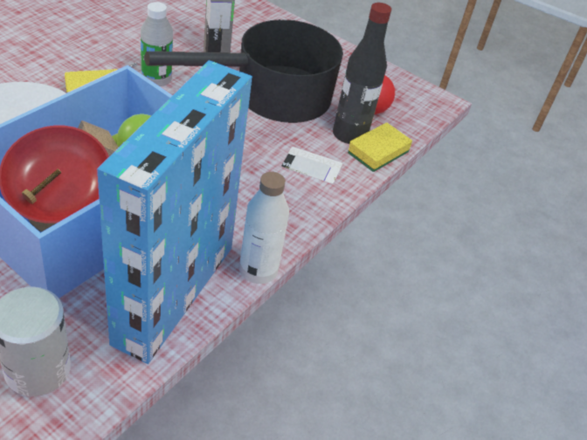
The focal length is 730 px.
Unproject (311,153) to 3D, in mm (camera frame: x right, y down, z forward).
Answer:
(28, -107, 1166)

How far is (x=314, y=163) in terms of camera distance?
1.149 m

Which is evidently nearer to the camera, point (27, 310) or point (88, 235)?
point (27, 310)

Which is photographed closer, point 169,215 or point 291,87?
point 169,215

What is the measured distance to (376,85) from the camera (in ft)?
3.677

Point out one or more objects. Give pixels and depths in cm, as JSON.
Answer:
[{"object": "bowl", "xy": [42, 162], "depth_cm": 93.6}, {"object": "bottle", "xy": [265, 230], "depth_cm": 89.1}, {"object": "sponge", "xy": [379, 147], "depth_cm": 116.0}, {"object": "box", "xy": [171, 207], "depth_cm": 72.5}]

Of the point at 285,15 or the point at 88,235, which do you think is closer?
the point at 88,235

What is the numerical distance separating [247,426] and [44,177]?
38.56 inches

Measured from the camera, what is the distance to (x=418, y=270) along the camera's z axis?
214.7cm

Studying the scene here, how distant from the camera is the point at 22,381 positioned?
30.57 inches

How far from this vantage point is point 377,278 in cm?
210.3

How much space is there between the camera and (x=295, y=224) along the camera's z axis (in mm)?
1049

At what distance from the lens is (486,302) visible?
6.878ft

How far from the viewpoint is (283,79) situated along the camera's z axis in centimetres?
115.3

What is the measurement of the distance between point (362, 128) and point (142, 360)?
0.535 metres

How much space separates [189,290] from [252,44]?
1.773 feet

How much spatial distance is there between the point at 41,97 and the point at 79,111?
16.6cm

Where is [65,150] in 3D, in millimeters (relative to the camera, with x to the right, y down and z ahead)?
(-299, -91, 945)
